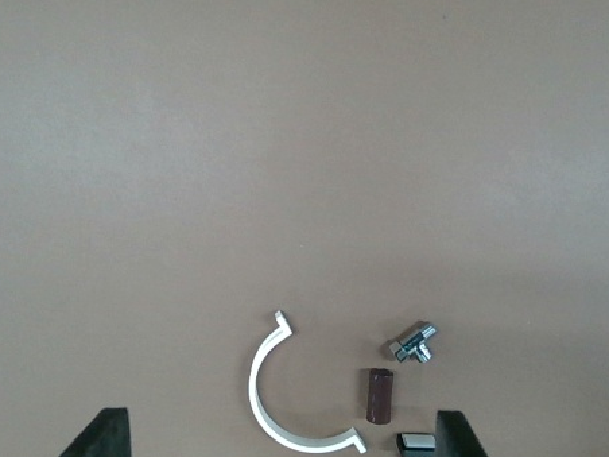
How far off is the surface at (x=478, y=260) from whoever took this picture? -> The camera is 63.7 cm from the surface at (x=478, y=260).
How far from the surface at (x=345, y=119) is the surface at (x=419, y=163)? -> Straight line: 10.4 cm.
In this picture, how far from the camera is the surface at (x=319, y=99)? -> About 62.0 cm.
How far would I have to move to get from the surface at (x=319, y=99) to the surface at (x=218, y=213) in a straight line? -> Close to 18.0 cm.
